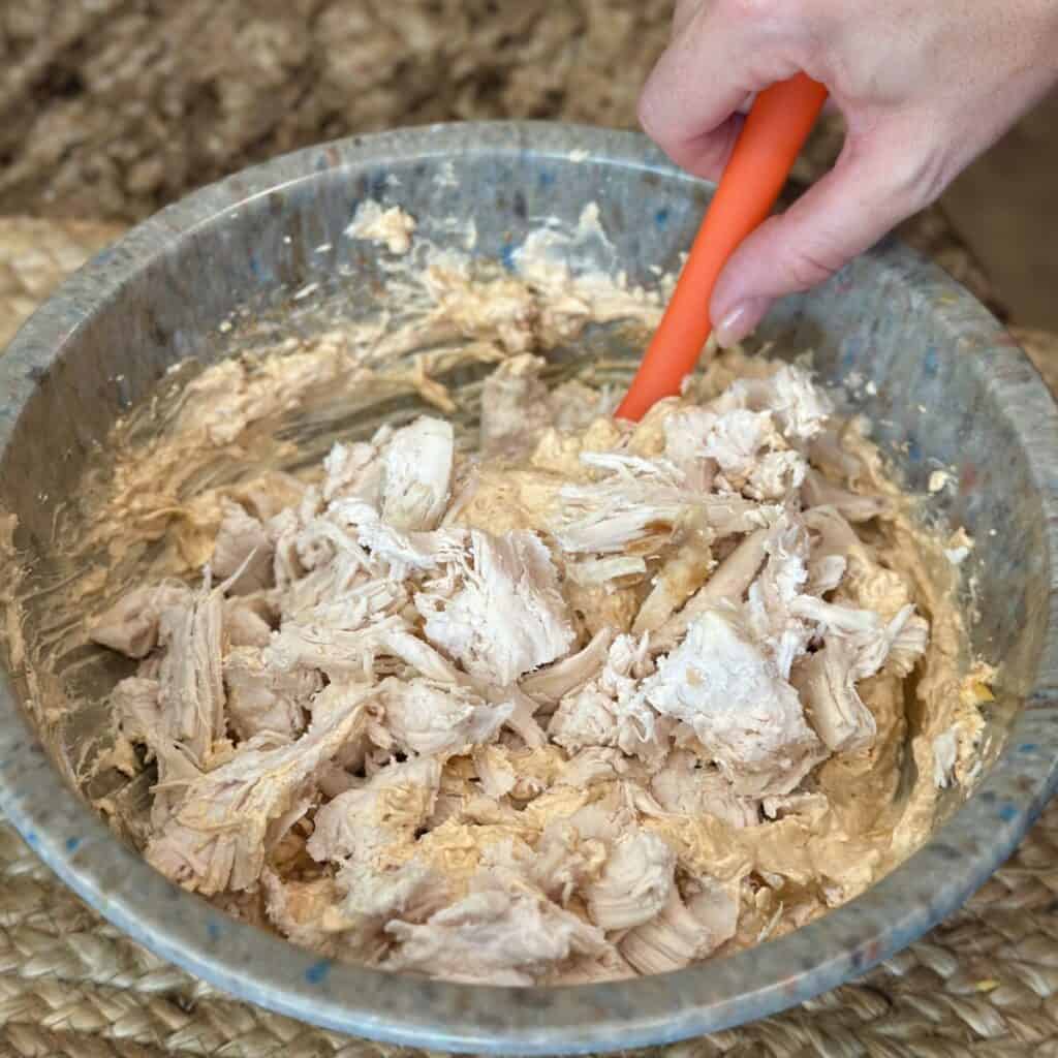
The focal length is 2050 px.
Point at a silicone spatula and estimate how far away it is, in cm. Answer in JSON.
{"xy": [724, 232], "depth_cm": 50.8}
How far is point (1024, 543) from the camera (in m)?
0.47
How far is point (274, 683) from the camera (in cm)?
48.9
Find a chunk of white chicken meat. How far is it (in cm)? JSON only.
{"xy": [248, 806], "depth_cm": 45.5}
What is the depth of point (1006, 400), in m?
0.49
